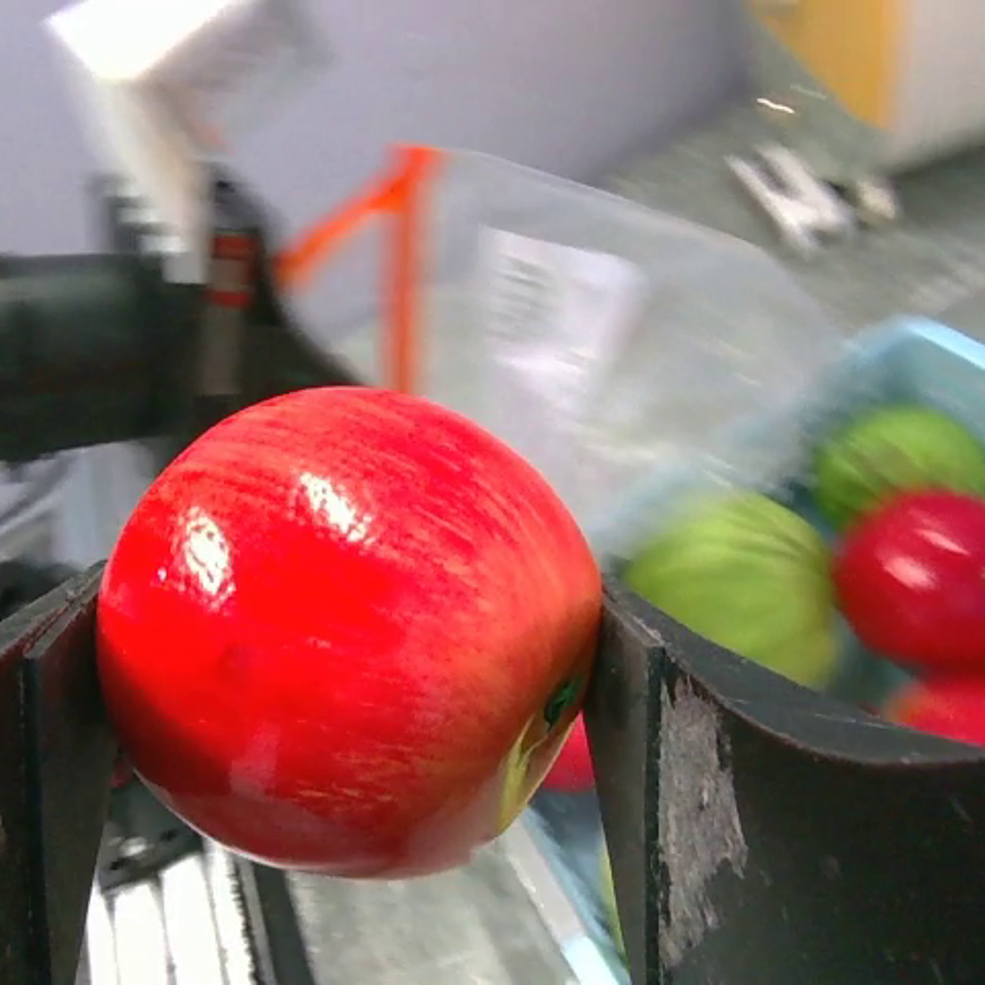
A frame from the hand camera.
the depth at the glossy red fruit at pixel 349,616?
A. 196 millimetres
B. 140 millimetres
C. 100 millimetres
C

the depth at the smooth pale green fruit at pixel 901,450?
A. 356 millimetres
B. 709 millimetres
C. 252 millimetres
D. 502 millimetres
A

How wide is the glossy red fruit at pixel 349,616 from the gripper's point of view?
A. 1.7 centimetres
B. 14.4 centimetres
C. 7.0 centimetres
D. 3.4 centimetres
C

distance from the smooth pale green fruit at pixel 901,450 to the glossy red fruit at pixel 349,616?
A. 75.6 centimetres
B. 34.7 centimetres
B

